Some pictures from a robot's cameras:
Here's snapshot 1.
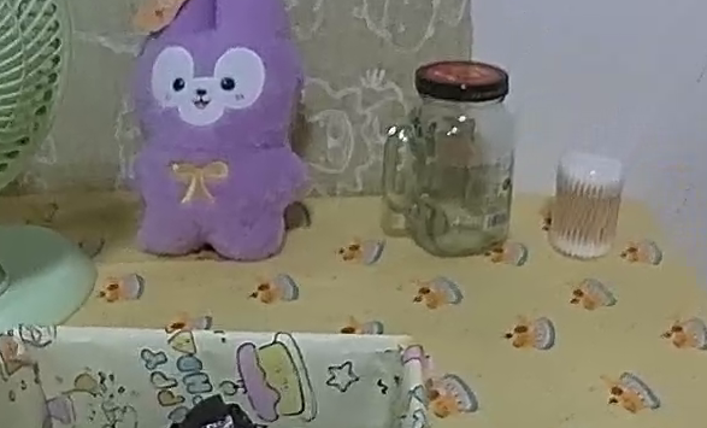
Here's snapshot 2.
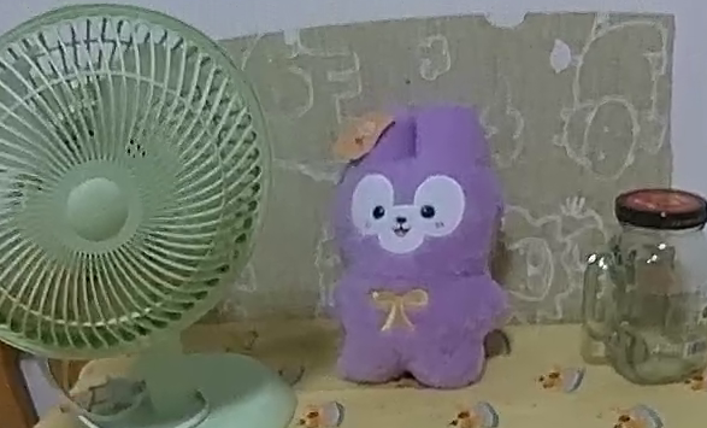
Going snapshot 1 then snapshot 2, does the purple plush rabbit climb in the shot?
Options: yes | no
no
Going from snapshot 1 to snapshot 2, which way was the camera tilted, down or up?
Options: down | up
up
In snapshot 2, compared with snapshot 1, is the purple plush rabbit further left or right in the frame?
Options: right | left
right
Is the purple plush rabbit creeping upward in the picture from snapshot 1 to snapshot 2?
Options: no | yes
no
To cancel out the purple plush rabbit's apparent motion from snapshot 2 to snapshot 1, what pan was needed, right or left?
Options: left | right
left
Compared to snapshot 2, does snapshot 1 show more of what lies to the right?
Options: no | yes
yes
